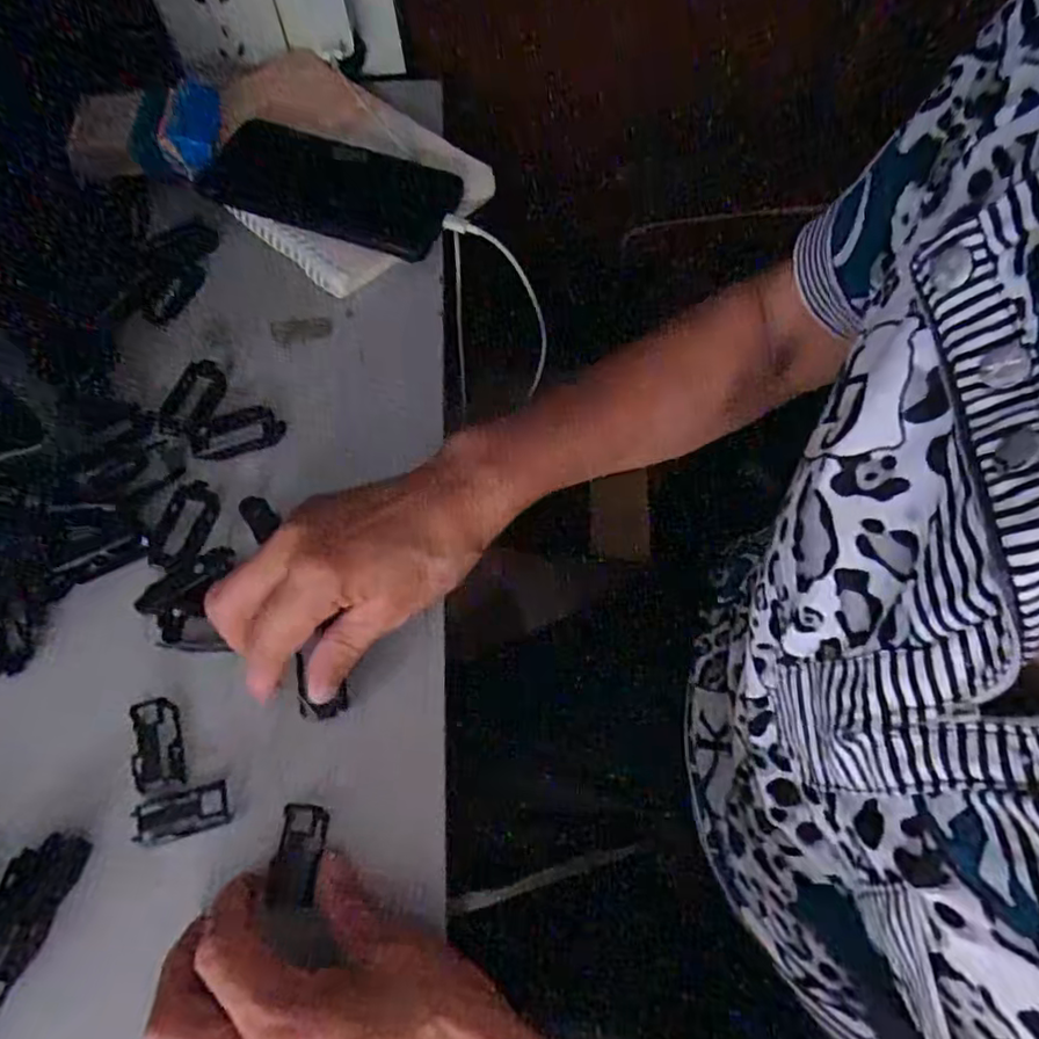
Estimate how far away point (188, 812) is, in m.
0.305
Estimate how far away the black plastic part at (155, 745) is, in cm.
32.1
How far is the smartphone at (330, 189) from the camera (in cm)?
46.0
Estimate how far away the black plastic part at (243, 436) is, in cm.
39.5
